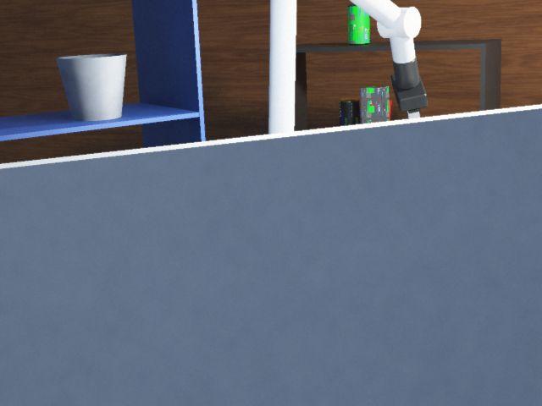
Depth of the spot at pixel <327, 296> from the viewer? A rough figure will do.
0.7 m
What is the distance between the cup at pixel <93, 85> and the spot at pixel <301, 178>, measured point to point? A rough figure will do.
0.4 m
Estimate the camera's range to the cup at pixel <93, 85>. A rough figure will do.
1.0 m
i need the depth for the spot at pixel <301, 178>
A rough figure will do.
0.7 m
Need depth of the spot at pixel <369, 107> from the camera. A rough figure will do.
2.6 m
